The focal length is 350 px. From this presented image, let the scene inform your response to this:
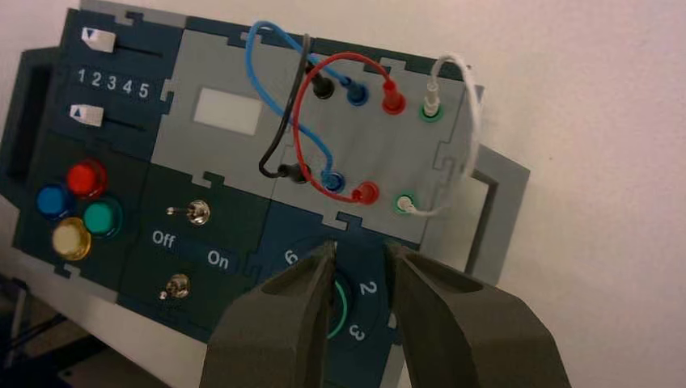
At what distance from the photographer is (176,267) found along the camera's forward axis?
24.2cm

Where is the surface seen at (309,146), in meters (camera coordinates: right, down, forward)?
(-0.018, -0.032, 0.221)

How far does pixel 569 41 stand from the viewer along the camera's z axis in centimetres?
26.7

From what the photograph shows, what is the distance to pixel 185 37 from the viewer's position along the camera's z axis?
0.801 feet

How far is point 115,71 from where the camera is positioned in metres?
0.258

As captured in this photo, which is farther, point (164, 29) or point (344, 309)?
point (164, 29)

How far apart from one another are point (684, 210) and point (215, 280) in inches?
13.31

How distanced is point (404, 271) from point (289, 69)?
0.167 meters

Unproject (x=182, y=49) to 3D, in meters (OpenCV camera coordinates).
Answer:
(-0.111, -0.105, 0.245)

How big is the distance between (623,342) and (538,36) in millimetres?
243

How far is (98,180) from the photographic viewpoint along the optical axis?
0.255 meters

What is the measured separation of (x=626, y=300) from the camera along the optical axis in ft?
0.833

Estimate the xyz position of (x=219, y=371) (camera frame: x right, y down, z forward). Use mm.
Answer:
(-24, 36, 69)

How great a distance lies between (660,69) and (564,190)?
110 mm

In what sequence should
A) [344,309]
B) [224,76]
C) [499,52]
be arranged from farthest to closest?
1. [499,52]
2. [224,76]
3. [344,309]

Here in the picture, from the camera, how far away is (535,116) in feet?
0.888

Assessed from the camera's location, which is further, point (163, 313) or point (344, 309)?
point (163, 313)

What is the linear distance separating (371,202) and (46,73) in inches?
11.33

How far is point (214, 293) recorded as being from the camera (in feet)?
0.770

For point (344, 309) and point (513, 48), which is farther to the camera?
point (513, 48)

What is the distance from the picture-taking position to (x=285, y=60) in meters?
0.226

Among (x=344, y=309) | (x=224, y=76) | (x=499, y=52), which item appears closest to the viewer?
(x=344, y=309)

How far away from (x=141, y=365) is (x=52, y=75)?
28.2 cm
